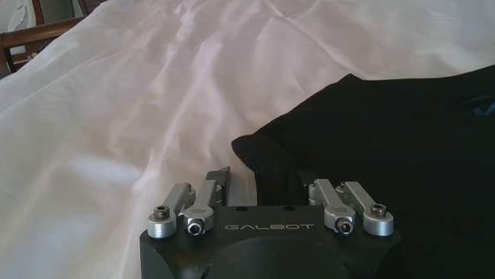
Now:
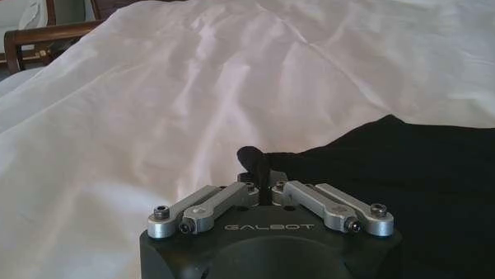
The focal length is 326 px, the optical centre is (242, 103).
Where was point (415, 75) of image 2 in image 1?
[384, 37]
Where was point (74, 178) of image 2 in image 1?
[51, 157]
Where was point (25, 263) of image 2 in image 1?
[2, 231]
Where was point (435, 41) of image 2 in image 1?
[407, 4]
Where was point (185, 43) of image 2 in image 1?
[165, 28]
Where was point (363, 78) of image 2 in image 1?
[333, 44]
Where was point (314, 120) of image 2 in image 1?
[282, 86]
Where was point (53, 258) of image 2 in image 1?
[28, 225]
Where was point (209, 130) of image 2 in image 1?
[182, 104]
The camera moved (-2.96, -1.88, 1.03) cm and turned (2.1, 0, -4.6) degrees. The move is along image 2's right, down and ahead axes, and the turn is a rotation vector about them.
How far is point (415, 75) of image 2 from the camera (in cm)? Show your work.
Same point in image 1: (384, 37)
Lens distortion: small
Without the rotation = (384, 37) rotated by (-2.1, 0, 4.6) degrees = (387, 61)
Disparity in x = 387 − 415 = -28 px
Pixels from centre = 387 − 242 = 145 px
Depth = (focal length × move right − pixels from centre × move ahead) / disparity = (326 × (-2.96) − 145 × 1.03) / (-28) = (-964.96 − 149.35) / (-28) = -1114.31 / (-28) = 39.8 cm
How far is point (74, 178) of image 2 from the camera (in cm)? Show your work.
Same point in image 1: (51, 157)
Lens distortion: small
Without the rotation = (51, 157) rotated by (-2.1, 0, 4.6) degrees = (46, 154)
Disparity in x = 46 − 74 = -28 px
Pixels from centre = 46 − 242 = -196 px
Depth = (focal length × move right − pixels from centre × move ahead) / disparity = (326 × (-2.96) − (-196) × 1.03) / (-28) = (-964.96 − (-201.88)) / (-28) = -763.08 / (-28) = 27.3 cm
